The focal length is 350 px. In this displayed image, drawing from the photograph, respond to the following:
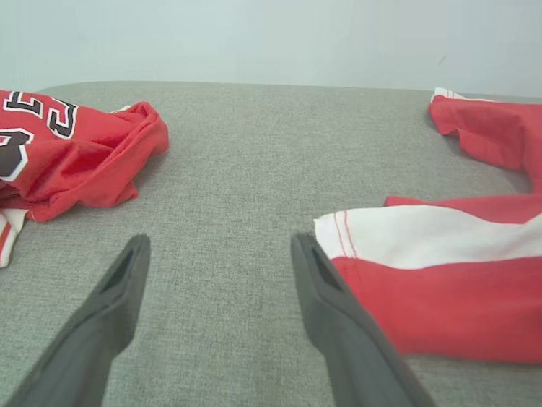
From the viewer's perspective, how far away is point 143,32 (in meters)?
0.56

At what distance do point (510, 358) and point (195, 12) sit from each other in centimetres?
58.2

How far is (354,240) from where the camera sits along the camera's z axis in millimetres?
184

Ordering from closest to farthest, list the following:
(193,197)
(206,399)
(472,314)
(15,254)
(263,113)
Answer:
(206,399), (472,314), (15,254), (193,197), (263,113)

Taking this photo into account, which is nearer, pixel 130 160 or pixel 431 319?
pixel 431 319

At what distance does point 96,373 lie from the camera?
0.208ft

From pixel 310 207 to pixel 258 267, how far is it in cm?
6.0

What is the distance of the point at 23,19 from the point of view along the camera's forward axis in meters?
0.54

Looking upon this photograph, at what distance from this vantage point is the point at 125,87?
1.433 feet

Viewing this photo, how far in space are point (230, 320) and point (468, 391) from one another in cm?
10.9

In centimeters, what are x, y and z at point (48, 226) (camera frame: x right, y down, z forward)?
(-14.0, 1.4, 20.1)

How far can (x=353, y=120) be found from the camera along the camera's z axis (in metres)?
0.34

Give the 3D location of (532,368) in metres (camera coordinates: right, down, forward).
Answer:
(0.119, 0.075, 0.165)

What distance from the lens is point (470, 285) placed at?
0.580 ft

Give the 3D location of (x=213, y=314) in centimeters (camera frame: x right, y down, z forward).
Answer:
(-2.8, 5.6, 16.9)

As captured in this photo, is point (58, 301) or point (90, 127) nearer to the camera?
point (58, 301)

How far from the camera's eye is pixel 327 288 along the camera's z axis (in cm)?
8.8

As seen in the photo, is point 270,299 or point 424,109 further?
point 424,109

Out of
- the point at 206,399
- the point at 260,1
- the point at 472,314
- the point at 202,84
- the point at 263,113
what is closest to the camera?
the point at 206,399

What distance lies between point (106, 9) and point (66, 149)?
0.46 metres

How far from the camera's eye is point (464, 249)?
189 millimetres

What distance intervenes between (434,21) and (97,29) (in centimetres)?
52.7

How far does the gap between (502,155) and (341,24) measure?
0.38 meters
